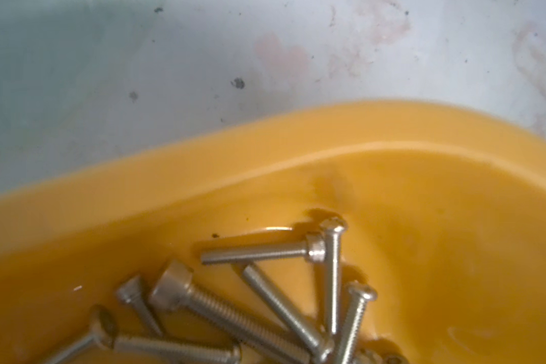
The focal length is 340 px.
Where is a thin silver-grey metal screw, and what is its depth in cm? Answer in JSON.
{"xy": [175, 293], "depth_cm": 9.1}
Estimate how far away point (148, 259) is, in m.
0.094
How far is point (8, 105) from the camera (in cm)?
9.0
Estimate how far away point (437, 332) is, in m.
0.096
